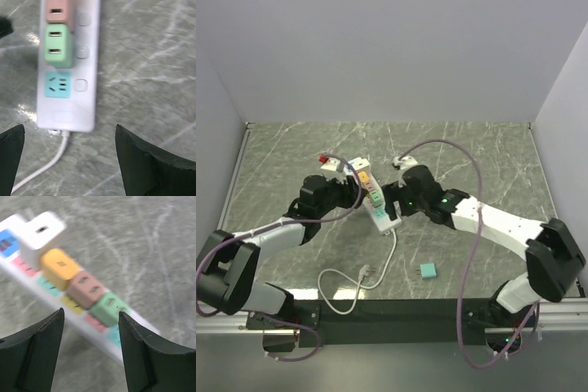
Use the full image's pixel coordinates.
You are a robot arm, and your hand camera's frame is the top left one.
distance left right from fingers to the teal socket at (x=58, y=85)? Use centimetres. 1.8 left
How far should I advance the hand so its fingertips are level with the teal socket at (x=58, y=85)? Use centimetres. 9.2
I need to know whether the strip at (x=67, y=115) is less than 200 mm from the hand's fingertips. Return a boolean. true
